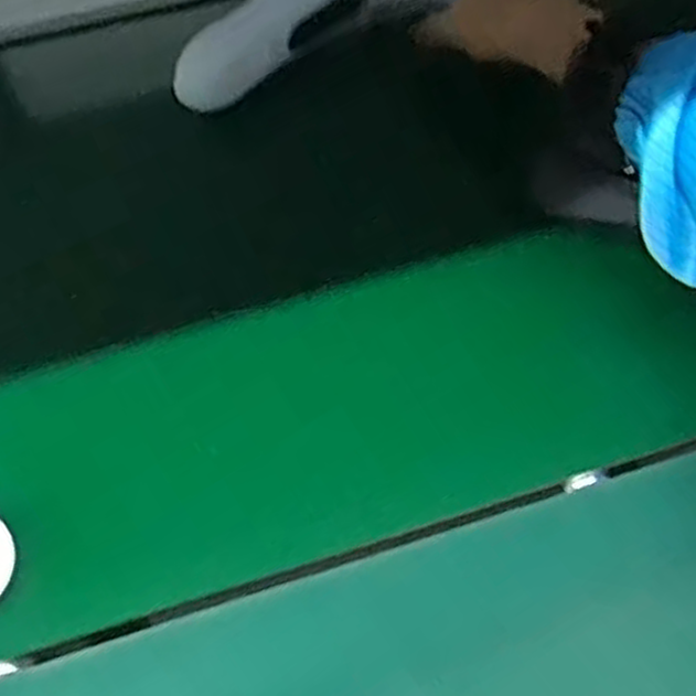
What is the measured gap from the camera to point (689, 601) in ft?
1.051

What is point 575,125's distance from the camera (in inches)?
15.95

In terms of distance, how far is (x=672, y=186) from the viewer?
325mm

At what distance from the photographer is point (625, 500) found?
337 mm

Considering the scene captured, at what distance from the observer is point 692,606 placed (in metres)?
0.320

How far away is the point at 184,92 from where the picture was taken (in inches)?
18.82

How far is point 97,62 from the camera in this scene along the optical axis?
1.045 m

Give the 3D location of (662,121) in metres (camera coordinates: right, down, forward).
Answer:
(0.126, -0.090, 0.326)

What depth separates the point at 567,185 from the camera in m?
0.415

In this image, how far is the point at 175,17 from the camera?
100.6 cm
